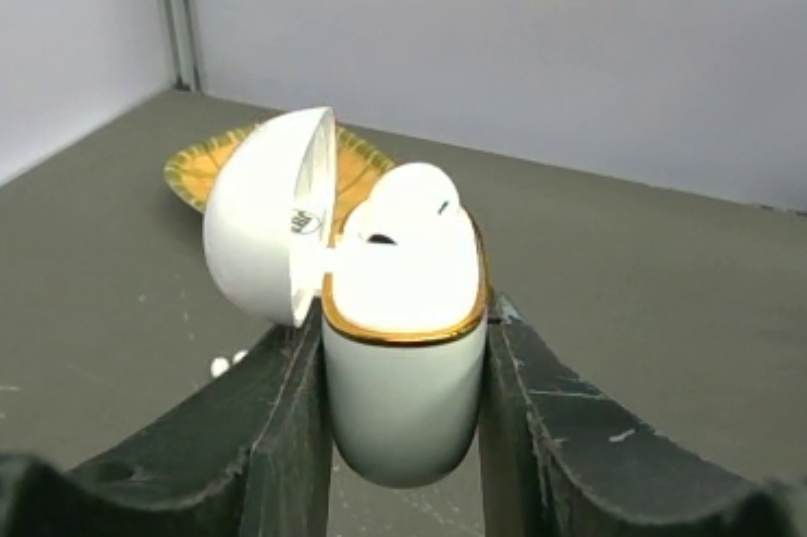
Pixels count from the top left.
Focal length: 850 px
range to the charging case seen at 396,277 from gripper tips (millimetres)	37
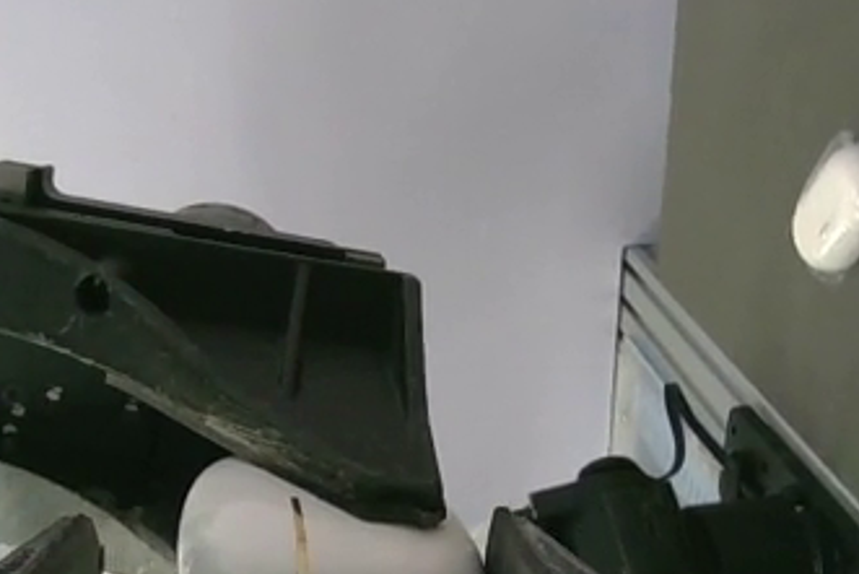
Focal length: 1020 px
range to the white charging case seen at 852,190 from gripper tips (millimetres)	382
